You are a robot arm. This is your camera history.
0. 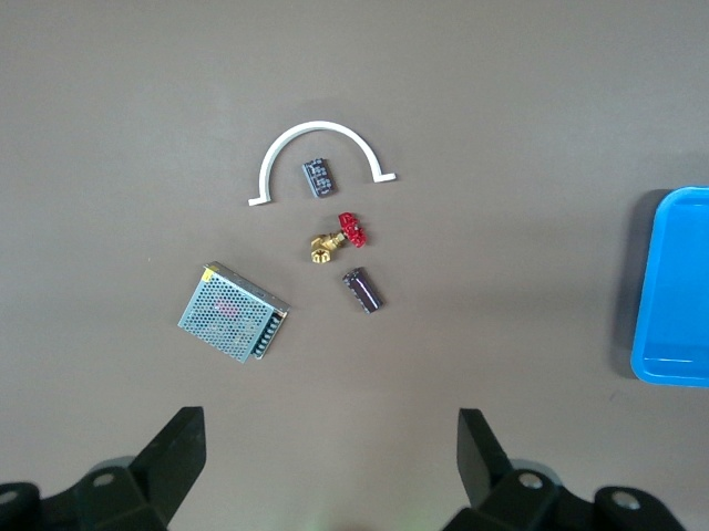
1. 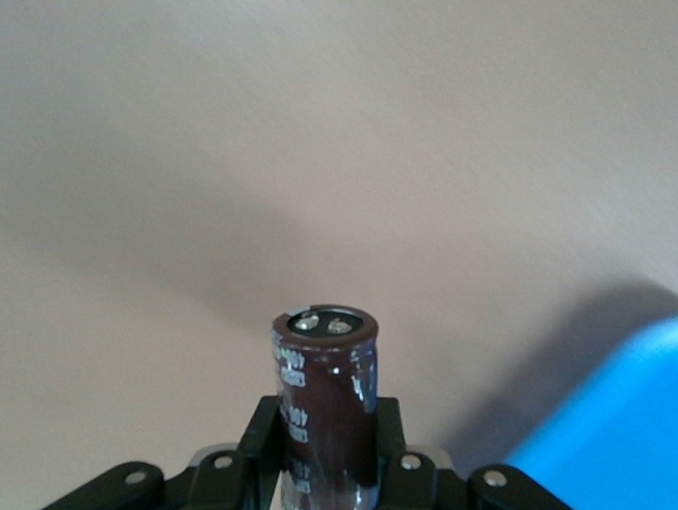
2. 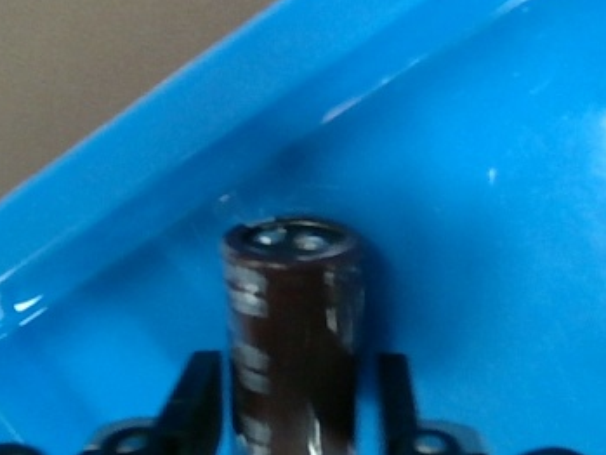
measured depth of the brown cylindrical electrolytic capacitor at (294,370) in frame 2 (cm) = 13.8
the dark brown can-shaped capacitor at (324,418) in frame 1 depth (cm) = 13.1
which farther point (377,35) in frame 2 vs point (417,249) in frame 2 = point (417,249) in frame 2
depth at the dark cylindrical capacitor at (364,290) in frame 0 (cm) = 59.4
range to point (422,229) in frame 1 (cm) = 22.6
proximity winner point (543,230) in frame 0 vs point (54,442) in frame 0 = point (543,230) in frame 0
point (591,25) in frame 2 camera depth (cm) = 12.8
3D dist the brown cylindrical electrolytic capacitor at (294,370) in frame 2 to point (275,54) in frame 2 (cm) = 6.3
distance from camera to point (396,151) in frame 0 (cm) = 57.5
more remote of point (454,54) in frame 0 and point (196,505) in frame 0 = point (196,505) in frame 0
